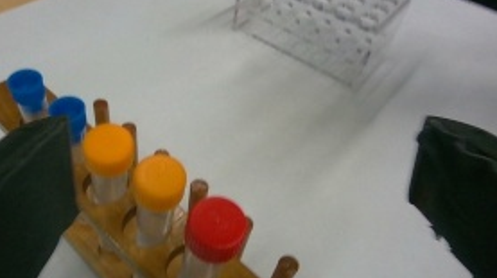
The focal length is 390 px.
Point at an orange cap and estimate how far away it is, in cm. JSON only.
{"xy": [106, 142], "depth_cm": 16.1}
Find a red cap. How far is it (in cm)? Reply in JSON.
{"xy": [217, 223], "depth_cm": 13.1}
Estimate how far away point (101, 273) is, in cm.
23.4
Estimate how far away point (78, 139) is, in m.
0.19
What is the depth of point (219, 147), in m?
0.33
